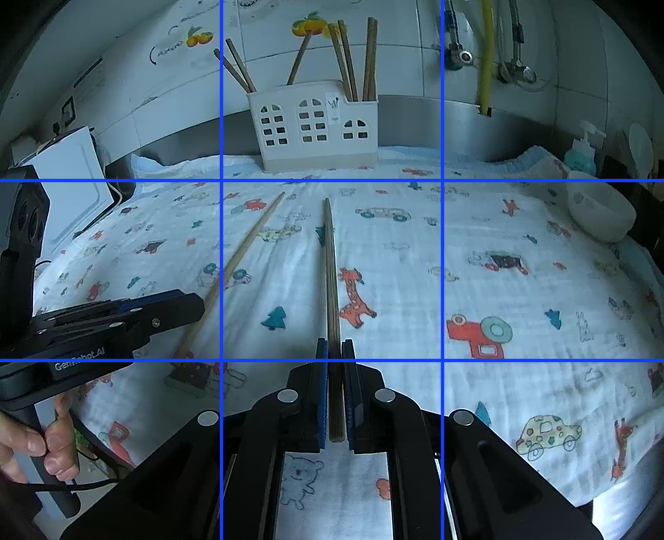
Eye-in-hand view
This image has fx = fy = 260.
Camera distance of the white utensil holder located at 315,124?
12.8 inches

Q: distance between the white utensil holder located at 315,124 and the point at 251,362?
13.2 inches

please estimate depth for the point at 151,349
5.9 inches

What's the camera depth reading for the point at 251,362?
5.5 inches

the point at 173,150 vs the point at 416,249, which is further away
the point at 173,150

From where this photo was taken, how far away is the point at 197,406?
4.7 inches

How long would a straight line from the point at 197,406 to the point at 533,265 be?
10.9 inches

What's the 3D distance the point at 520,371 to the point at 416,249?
5.0 inches

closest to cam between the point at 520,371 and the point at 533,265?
the point at 520,371

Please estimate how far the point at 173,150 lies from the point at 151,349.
20.2 inches

